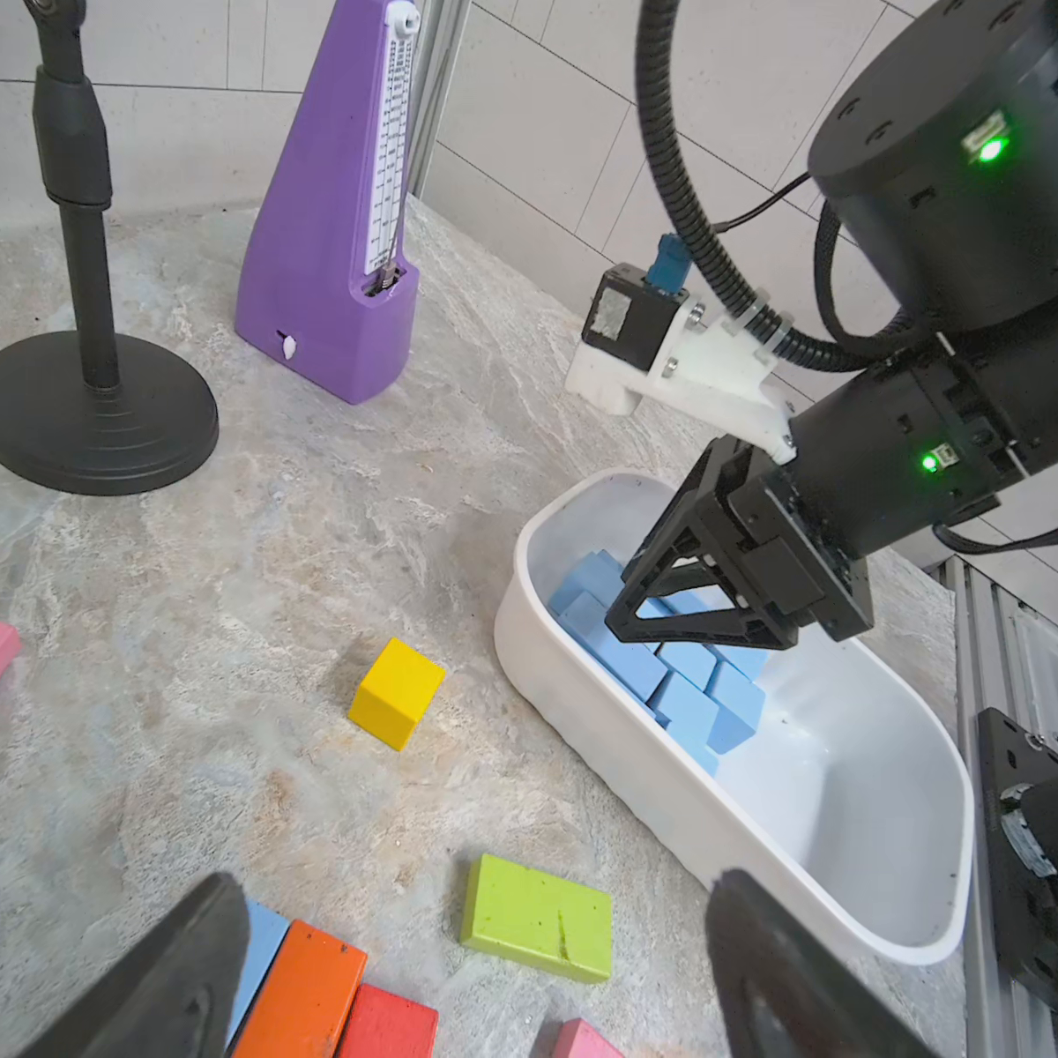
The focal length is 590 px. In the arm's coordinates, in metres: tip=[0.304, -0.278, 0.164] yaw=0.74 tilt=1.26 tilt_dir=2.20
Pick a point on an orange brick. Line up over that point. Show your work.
Orange brick: pixel (303, 993)
Going straight down, the gripper lands at: (341, 1026)
Error right in the image ≈ -0.014 m
Error up in the image ≈ 0.007 m
Image right, in the arm's axes = (cos(yaw), sin(yaw)) = (cos(0.74), sin(0.74)) = (0.738, 0.674)
Image up, in the arm's axes = (-sin(yaw), cos(yaw)) = (-0.674, 0.738)
Move = error right · image right + error up · image up = -0.014 · (0.738, 0.674) + 0.007 · (-0.674, 0.738) = (-0.015, -0.004) m
Target = tip + move = (0.304, -0.278) + (-0.015, -0.004) = (0.289, -0.282) m
Distance to move = √((-0.015)² + (-0.004)²) = 0.016 m
Lined up to begin with (within 0.02 m)? 0.016 < 0.02, so yes
